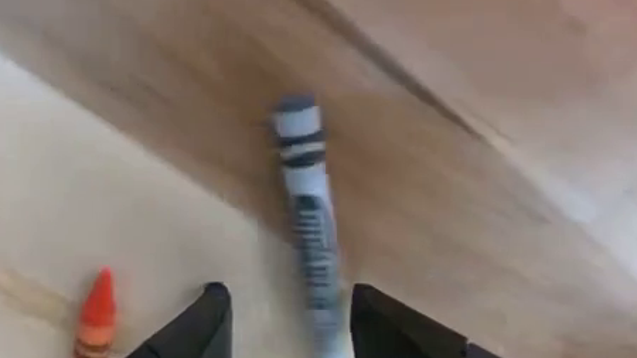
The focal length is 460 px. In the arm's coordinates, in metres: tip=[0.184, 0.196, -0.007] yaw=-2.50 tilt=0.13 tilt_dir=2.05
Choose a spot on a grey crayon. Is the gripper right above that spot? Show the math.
Grey crayon: at (310, 266)
Going straight down, the gripper lands at: (299, 292)
Error right in the image ≈ 0.003 m
Error up in the image ≈ 0.007 m
Image right, in the arm's axes = (cos(yaw), sin(yaw)) = (cos(-2.50), sin(-2.50)) = (-0.801, -0.598)
Image up, in the arm's axes = (-sin(yaw), cos(yaw)) = (0.598, -0.801)
Move = error right × image right + error up × image up = 0.003 × (-0.801, -0.598) + 0.007 × (0.598, -0.801) = (0.002, -0.007) m
New position = tip + move = (0.184, 0.196) + (0.002, -0.007) = (0.186, 0.189) m
Distance to move = √(0.002² + (-0.007)²) = 0.007 m
Lined up (within 0.02 m)? 0.007 < 0.02, so yes
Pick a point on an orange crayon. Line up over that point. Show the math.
Orange crayon: at (95, 330)
Going straight down, the gripper lands at: (299, 292)
Error right in the image ≈ -0.048 m
Error up in the image ≈ -0.006 m
Image right, in the arm's axes = (cos(yaw), sin(yaw)) = (cos(-2.50), sin(-2.50)) = (-0.801, -0.598)
Image up, in the arm's axes = (-sin(yaw), cos(yaw)) = (0.598, -0.801)
Move = error right × image right + error up × image up = -0.048 × (-0.801, -0.598) + (-0.006) × (0.598, -0.801) = (0.035, 0.034) m
New position = tip + move = (0.184, 0.196) + (0.035, 0.034) = (0.219, 0.230) m
Distance to move = √(0.035² + 0.034²) = 0.049 m
Lined up before the move (within 0.02 m)? 0.049 ≥ 0.02, so no
